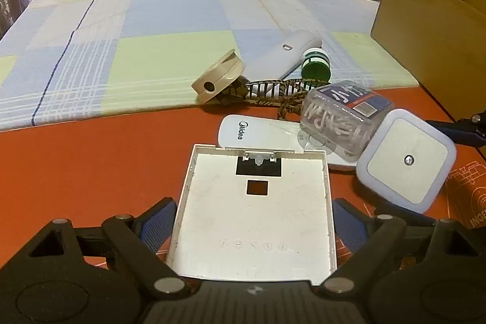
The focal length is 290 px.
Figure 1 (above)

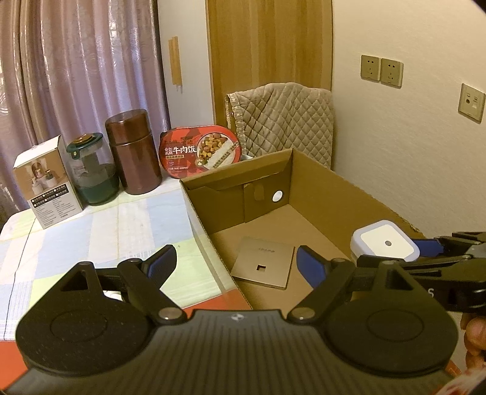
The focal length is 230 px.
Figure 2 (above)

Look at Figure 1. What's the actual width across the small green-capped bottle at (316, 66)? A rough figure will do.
Approximately 0.03 meters

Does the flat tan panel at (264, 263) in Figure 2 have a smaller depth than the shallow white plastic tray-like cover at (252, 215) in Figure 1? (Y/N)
N

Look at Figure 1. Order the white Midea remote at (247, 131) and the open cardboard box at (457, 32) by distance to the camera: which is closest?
The white Midea remote

